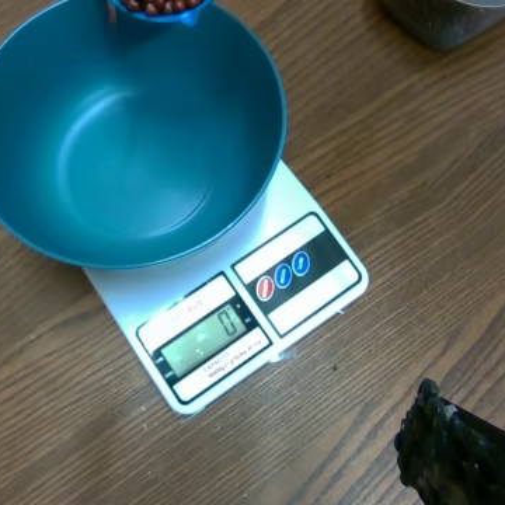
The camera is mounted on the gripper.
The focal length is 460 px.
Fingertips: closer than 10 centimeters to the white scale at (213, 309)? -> no
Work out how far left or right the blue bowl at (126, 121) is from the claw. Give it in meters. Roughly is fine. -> 0.05 meters left
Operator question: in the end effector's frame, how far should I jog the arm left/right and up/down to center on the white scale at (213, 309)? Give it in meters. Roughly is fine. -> 0.01 meters right, 0.09 meters down
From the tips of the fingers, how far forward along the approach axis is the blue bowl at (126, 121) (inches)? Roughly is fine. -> 10 inches
